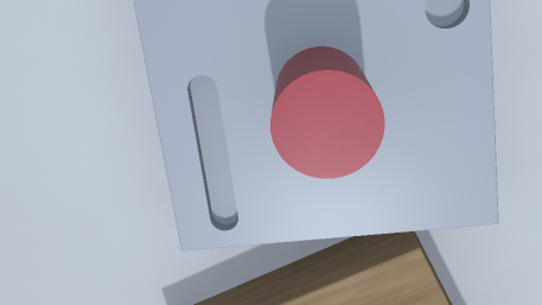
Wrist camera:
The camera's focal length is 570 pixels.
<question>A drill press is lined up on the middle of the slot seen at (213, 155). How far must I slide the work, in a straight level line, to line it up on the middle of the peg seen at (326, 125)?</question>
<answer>5 centimeters.</answer>
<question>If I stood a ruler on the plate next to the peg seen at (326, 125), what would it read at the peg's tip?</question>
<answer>5 centimeters.</answer>
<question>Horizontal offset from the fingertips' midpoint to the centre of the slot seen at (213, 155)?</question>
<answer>3 centimeters.</answer>
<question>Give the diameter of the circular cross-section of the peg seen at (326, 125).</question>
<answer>3 centimeters.</answer>
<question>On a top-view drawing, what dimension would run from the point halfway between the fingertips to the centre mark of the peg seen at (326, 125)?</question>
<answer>2 centimeters.</answer>
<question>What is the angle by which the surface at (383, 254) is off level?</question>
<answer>90°.</answer>
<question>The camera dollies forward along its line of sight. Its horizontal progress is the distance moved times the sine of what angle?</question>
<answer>19°.</answer>
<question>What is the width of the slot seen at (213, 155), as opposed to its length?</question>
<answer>1 centimeter.</answer>
